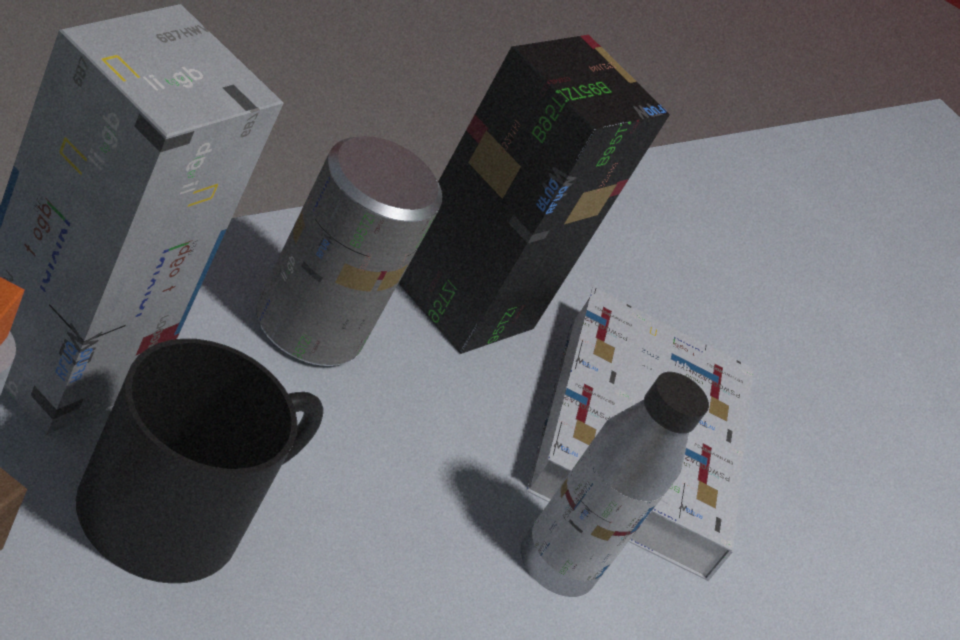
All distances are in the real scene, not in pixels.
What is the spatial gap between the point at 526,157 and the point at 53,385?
11.53 inches

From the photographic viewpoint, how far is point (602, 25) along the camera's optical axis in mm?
3023

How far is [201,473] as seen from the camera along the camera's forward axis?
2.451 ft

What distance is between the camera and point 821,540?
40.74 inches

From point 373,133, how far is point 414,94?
154 millimetres

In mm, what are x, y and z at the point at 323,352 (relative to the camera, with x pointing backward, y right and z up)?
(-939, -88, -18)

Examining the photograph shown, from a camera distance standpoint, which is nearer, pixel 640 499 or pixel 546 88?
pixel 640 499

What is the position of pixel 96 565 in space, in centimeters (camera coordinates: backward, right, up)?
(-78.8, -18.0, -11.5)

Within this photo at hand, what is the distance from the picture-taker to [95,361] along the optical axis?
81.2cm

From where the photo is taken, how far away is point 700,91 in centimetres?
300.4

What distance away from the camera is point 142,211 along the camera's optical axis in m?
0.742

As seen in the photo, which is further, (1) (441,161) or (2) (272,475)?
(1) (441,161)

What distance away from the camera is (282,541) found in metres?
0.847

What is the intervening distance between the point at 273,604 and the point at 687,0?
2597 millimetres

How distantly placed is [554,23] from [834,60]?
2.287 feet

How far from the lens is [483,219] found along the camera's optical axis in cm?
97.4
